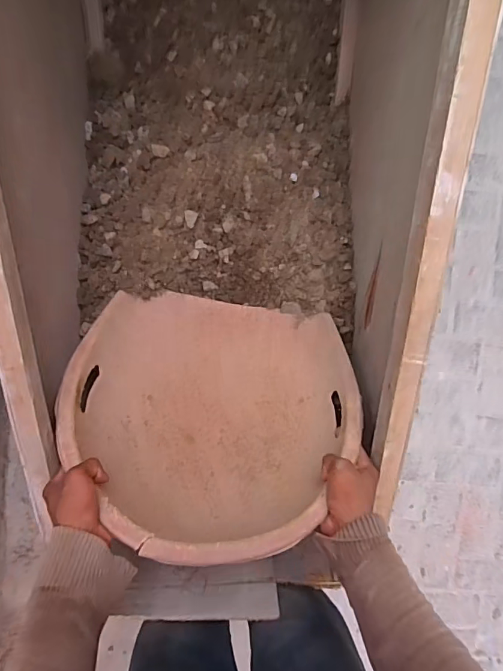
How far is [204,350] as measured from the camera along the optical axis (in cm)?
78.8

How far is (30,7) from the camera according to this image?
57.5cm

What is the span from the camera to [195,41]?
0.740 meters

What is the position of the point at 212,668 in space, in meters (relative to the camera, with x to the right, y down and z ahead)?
(-0.058, 0.498, 0.664)

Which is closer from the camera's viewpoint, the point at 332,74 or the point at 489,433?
the point at 332,74

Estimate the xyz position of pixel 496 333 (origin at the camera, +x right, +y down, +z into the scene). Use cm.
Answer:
(69.6, -0.6, 126.1)

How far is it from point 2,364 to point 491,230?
49.12 inches

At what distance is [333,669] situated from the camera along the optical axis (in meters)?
0.573

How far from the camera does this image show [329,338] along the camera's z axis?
30.24 inches

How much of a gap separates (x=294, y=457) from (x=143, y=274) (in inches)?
15.20

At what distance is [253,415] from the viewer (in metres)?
0.749

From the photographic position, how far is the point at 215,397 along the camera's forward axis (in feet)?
2.491

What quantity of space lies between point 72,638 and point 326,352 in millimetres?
517

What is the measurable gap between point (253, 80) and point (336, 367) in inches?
20.03

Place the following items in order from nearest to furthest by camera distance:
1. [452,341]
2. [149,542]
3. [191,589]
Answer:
1. [149,542]
2. [191,589]
3. [452,341]

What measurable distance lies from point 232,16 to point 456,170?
1.835 feet

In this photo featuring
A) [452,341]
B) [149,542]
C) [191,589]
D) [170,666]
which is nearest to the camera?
[149,542]

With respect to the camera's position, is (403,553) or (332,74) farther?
(403,553)

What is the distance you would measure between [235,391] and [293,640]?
37.0 centimetres

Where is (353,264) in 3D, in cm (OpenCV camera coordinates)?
(18.5, -12.9, 80.9)

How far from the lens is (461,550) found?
129.5cm

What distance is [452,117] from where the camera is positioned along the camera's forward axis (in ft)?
1.317

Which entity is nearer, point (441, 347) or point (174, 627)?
point (174, 627)
